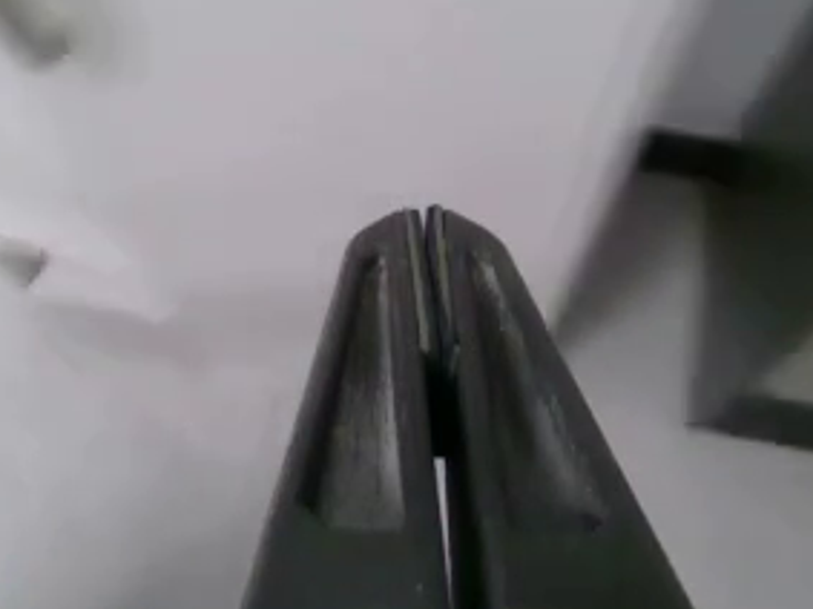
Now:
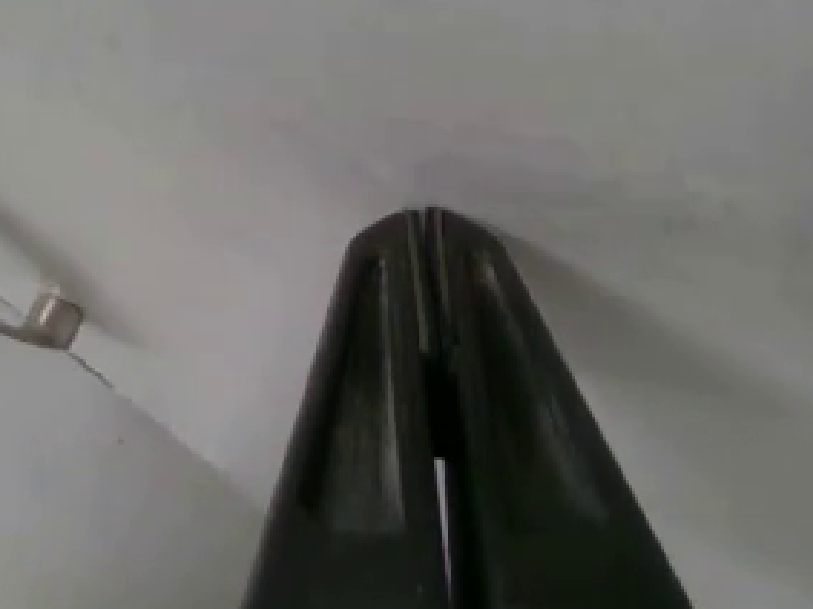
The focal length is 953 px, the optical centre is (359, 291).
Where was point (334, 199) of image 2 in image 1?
out of view
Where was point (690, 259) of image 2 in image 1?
out of view
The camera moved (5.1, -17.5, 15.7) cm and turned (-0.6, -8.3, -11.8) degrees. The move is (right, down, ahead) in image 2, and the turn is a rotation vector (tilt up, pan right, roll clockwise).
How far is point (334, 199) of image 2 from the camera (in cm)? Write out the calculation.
In image 1: out of view, so can't triangulate
Estimated depth ≈ 15.3 cm
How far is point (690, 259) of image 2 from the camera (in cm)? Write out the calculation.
In image 1: out of view, so can't triangulate
Estimated depth ≈ 12.3 cm
